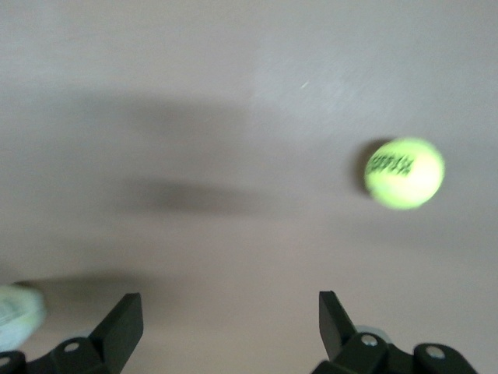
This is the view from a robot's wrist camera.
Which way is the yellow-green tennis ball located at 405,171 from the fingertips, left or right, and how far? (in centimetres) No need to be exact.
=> right by 15
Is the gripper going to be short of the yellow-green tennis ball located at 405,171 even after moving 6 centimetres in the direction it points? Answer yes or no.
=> yes
